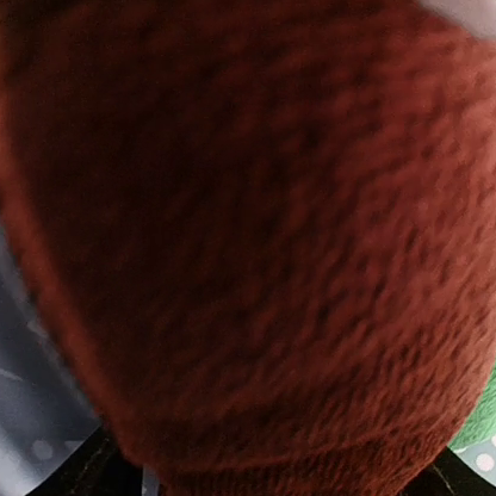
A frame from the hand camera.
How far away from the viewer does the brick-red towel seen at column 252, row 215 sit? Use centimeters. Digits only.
5.0
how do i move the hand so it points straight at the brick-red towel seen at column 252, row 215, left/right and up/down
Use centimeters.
0.2 left, 6.7 up
